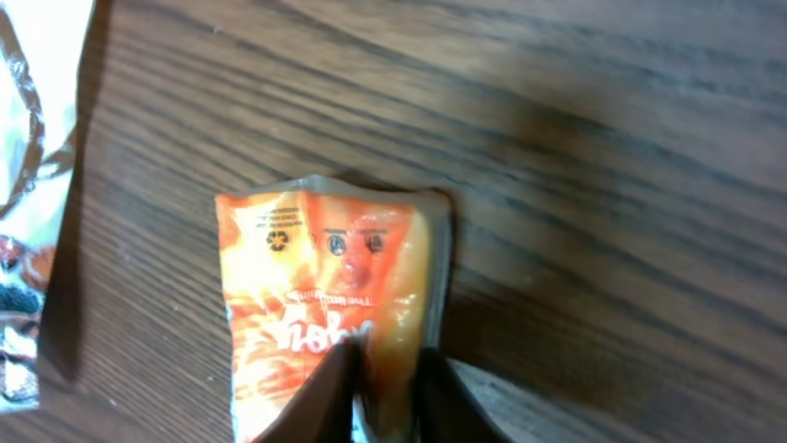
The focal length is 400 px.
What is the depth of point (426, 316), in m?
0.091
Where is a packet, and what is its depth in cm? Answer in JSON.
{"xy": [335, 246], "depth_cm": 9.1}
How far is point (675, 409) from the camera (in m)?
0.086
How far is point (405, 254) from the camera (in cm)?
8.7
